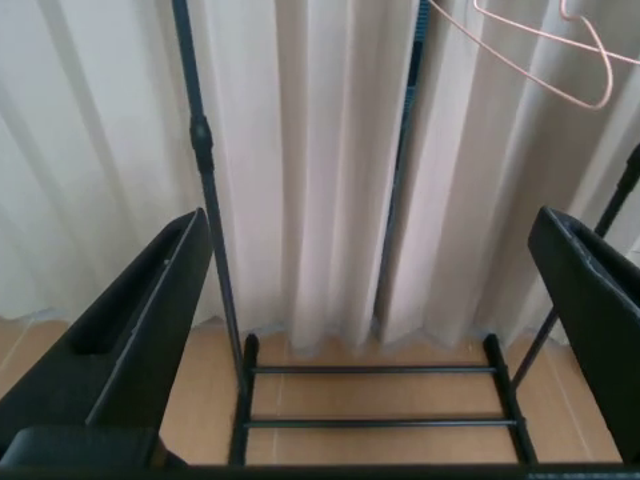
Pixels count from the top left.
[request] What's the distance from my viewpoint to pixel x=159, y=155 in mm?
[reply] 981 millimetres
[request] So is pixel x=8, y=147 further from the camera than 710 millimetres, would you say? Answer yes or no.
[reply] yes
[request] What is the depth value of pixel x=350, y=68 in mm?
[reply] 850 millimetres
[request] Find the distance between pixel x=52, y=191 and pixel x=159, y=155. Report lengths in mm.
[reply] 297 millimetres
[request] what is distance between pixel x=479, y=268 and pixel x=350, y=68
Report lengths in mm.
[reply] 608 millimetres
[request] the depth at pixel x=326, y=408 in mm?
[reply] 1222 millimetres
